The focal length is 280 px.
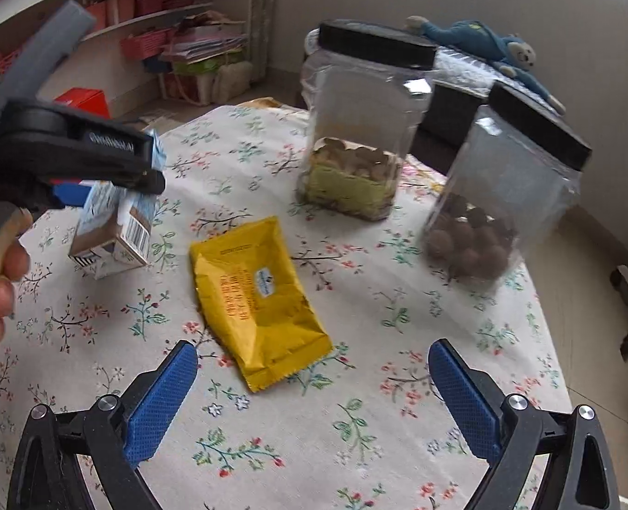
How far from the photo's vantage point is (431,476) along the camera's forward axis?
0.133 meters

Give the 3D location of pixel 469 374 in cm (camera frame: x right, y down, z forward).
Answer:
(5.3, 4.0, 8.0)

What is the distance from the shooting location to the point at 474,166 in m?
0.172

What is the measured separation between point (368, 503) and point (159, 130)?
3.699 feet

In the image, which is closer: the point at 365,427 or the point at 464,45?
the point at 365,427

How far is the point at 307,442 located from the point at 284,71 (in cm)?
133.6

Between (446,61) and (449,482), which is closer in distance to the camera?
(449,482)

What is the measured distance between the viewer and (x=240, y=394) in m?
0.162

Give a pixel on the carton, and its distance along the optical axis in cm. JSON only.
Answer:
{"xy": [114, 231], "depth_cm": 13.4}

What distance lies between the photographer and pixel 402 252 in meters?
0.243

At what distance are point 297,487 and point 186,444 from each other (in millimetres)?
73

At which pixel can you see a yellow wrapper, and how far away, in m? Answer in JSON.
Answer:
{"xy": [259, 296], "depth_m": 0.194}

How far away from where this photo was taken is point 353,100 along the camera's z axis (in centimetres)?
17.9

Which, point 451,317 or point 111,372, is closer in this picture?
point 111,372

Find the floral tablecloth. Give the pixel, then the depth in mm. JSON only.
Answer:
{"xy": [361, 448], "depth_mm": 146}

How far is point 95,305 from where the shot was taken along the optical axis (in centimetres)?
18.3

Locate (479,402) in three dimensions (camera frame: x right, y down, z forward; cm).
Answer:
(5.0, 4.4, 6.8)

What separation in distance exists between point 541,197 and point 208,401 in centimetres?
26.1

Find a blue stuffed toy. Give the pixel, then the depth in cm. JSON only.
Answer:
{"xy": [495, 51], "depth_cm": 47.2}

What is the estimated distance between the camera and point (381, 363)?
18.3 cm

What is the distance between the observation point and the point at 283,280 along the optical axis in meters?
0.191
